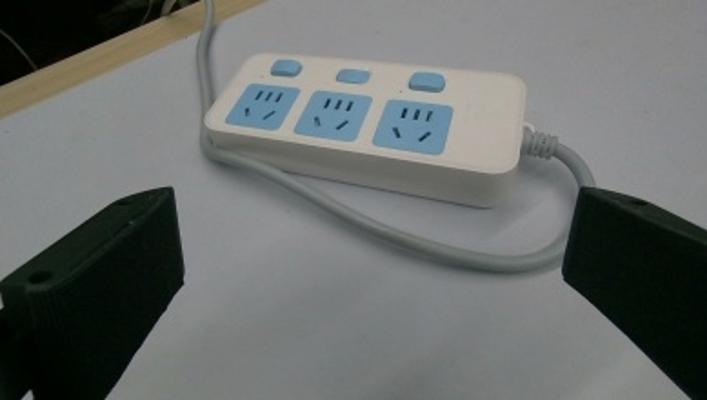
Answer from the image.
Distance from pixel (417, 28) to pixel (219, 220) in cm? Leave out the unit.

20

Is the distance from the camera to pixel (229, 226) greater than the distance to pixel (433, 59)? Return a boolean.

false

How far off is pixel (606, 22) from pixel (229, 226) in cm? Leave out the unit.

28

